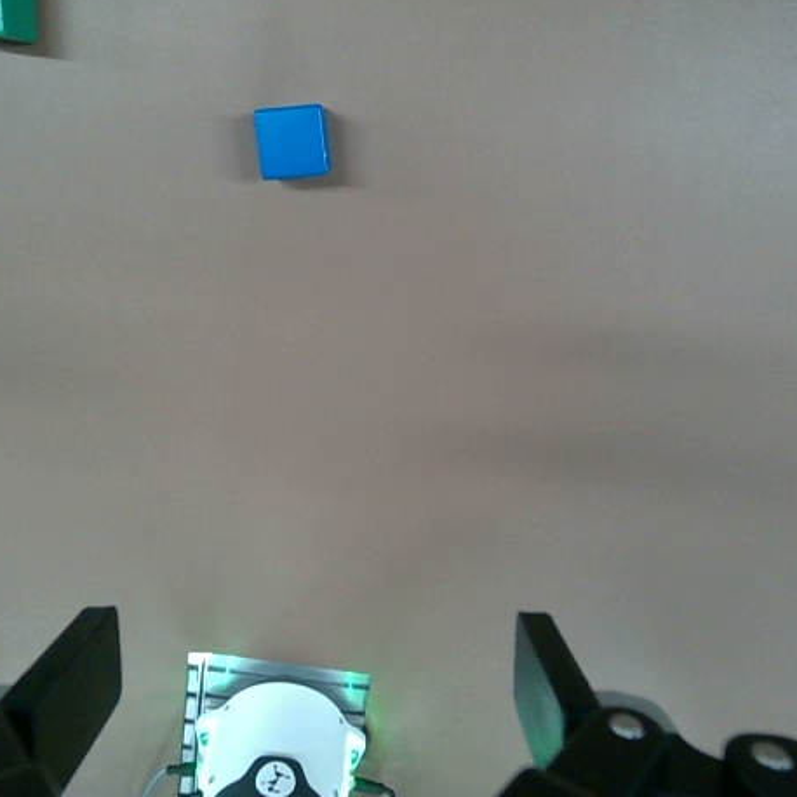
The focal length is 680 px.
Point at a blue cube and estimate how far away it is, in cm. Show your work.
Pixel: (293, 152)
Edges: (288, 107), (296, 178)
Span in pixels = √((296 - 288)² + (178 - 107)²) = 71 px
Real span ≈ 4.9 cm
Depth = focal length × real span / span in pixels = 680 × 4.9 / 71 = 46.9 cm
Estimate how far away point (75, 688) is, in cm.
12.7
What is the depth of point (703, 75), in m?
0.52
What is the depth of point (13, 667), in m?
0.72
